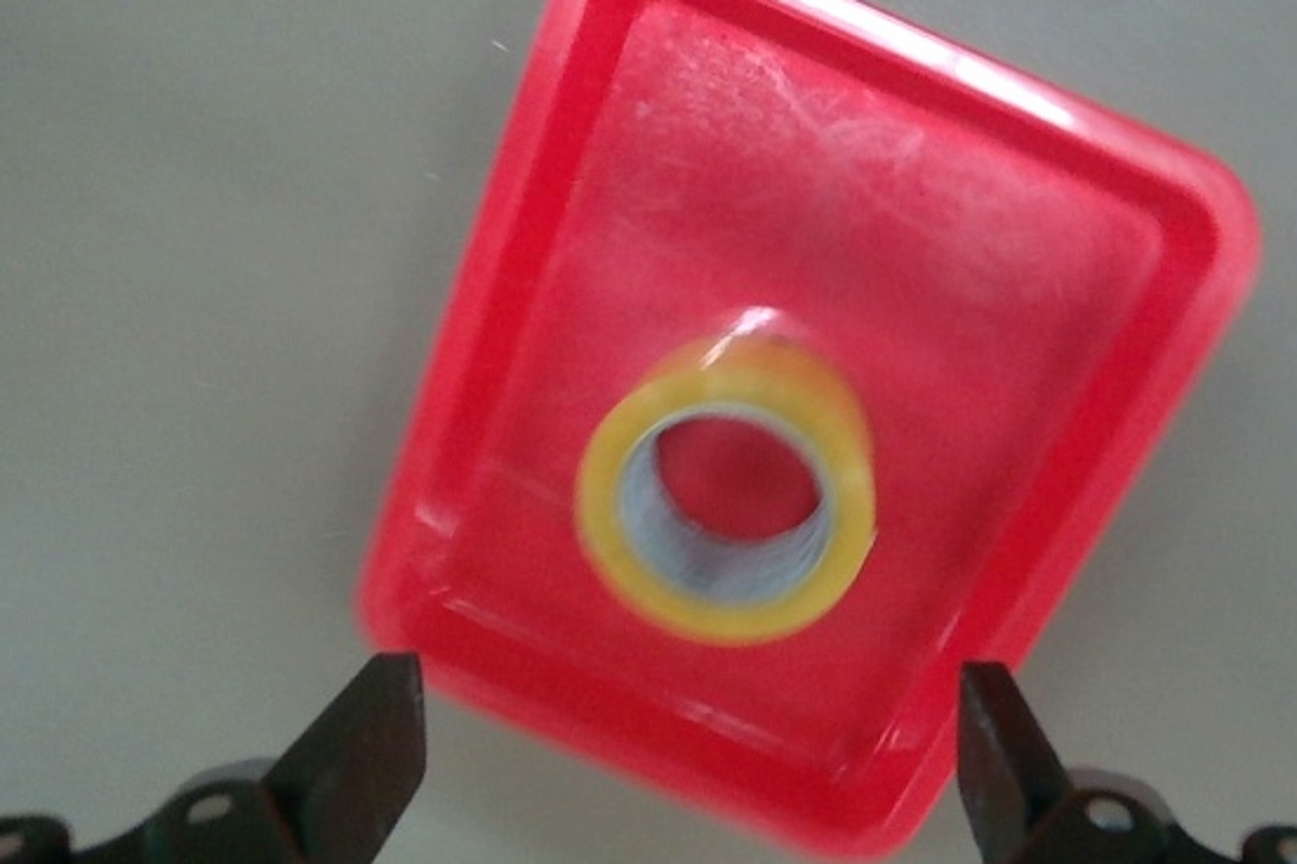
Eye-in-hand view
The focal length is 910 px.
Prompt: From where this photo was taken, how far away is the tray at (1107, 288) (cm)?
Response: Depth: 34.5 cm.

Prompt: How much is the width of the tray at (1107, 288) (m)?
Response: I'd estimate 0.262 m.

